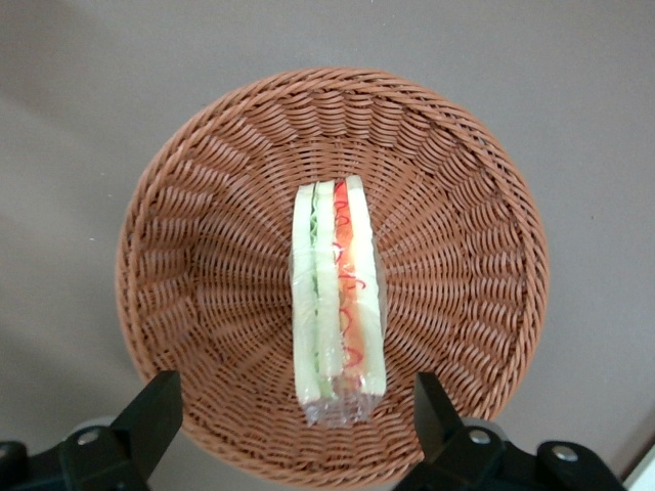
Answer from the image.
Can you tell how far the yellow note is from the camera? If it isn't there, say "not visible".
not visible

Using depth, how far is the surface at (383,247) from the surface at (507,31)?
191mm

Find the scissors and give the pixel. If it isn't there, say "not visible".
not visible

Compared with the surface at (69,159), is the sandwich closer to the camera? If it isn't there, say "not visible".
yes

